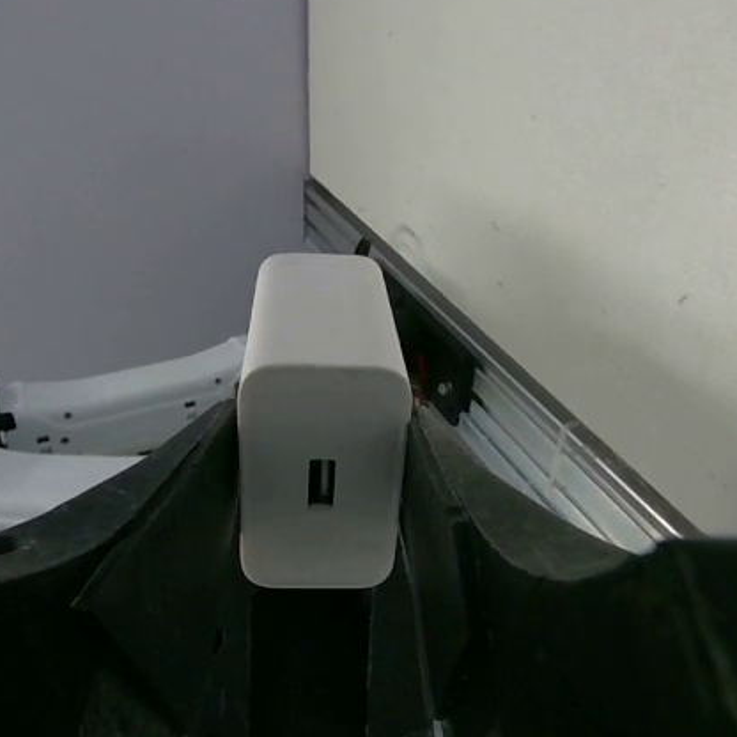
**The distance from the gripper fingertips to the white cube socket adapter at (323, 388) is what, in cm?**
Estimated at 2.6 cm.

